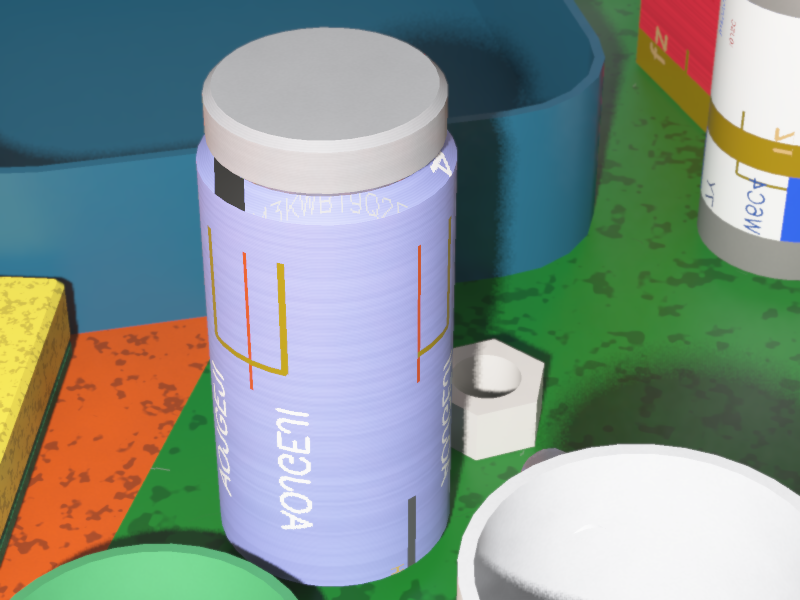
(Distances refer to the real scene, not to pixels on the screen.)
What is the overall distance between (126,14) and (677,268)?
26.8cm

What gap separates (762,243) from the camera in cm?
63.7

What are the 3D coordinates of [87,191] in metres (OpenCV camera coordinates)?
(-0.094, -0.033, 0.588)

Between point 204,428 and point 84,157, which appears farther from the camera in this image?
point 84,157

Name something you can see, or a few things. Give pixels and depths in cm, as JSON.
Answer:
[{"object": "jar", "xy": [329, 301], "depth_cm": 46.2}]

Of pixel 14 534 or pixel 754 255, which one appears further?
pixel 754 255

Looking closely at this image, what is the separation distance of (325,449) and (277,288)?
0.162 feet

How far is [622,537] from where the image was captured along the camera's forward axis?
1.331 feet

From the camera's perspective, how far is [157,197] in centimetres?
59.5

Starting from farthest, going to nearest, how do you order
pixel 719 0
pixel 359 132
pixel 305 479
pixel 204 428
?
pixel 719 0 > pixel 204 428 > pixel 305 479 > pixel 359 132

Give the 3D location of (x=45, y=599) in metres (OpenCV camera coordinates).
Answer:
(-0.091, 0.077, 0.501)

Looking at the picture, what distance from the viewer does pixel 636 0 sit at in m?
0.804

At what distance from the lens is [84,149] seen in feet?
2.304

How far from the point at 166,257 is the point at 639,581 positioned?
0.242 meters

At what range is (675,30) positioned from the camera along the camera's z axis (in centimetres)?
72.3

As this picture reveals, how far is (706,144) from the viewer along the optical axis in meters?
0.647

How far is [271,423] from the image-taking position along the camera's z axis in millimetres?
488

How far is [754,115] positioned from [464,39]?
0.605 ft
